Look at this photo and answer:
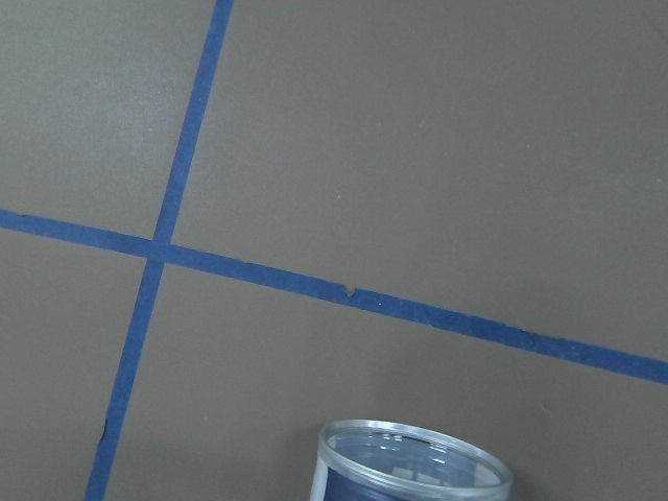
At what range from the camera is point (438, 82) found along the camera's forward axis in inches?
9.85

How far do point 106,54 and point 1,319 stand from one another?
0.157 metres

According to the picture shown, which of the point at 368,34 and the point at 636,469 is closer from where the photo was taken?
the point at 636,469

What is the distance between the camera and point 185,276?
0.252 m

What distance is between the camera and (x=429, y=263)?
240 mm

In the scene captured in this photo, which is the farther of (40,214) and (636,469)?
(40,214)

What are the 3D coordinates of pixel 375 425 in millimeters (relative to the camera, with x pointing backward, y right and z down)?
(-231, 20, 82)

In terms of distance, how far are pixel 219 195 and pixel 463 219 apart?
12.6cm

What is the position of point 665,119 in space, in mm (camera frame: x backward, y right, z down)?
(-236, 162, -65)

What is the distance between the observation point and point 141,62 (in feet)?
0.884

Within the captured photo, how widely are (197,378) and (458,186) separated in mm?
163

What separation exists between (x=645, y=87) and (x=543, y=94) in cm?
4.9

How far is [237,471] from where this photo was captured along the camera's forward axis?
0.782 feet

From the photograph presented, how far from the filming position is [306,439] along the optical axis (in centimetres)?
23.6

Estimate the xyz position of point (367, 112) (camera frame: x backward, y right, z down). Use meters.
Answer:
(-0.252, 0.018, -0.073)

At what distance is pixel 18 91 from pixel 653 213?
0.345 metres

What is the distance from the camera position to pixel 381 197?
247mm

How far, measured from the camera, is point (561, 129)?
241 millimetres

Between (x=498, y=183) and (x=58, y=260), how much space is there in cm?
23.4

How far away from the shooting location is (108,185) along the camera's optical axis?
0.263 meters
